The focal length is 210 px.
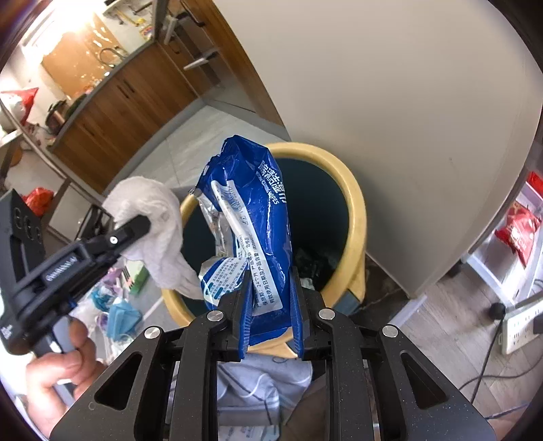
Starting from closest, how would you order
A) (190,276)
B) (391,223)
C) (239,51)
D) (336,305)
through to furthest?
1. (336,305)
2. (190,276)
3. (391,223)
4. (239,51)

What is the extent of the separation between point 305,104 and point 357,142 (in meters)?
0.077

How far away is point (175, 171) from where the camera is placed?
39.68 inches

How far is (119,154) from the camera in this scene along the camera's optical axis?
1305 millimetres

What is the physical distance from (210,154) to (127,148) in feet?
3.330

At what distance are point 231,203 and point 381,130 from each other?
0.441 feet

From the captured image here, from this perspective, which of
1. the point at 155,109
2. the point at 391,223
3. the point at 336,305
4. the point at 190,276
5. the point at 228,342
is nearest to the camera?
the point at 228,342

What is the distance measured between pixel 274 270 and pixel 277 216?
3.2 cm

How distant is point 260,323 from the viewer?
4.41 inches

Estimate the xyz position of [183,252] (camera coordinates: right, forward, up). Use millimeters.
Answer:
(-128, 279, -41)

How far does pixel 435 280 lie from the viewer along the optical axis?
20.8cm

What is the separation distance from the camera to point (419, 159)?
12.8 cm

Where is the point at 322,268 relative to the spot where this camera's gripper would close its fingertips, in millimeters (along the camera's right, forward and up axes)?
(88, 231, -42)

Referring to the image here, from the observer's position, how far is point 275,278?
0.366ft

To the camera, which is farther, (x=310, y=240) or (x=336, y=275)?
(x=310, y=240)

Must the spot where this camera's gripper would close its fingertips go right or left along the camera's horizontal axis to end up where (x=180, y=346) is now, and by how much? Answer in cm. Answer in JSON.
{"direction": "left", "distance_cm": 3.5}

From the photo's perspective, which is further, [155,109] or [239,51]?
[155,109]

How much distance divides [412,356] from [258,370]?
0.249 meters

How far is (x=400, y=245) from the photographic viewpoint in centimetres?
24.9

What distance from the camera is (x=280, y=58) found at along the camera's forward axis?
17.1cm

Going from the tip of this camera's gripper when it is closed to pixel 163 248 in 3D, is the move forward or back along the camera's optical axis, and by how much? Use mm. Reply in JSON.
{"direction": "forward", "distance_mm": 35}

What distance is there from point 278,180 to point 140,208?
0.119 meters

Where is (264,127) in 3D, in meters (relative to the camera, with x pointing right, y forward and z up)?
(-0.029, 0.768, 0.386)

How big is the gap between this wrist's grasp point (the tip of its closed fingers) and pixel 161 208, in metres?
0.113

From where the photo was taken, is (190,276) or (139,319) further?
(139,319)

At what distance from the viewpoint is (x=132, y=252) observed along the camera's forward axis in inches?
5.93

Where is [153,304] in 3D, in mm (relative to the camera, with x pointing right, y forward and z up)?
(-179, 263, -122)
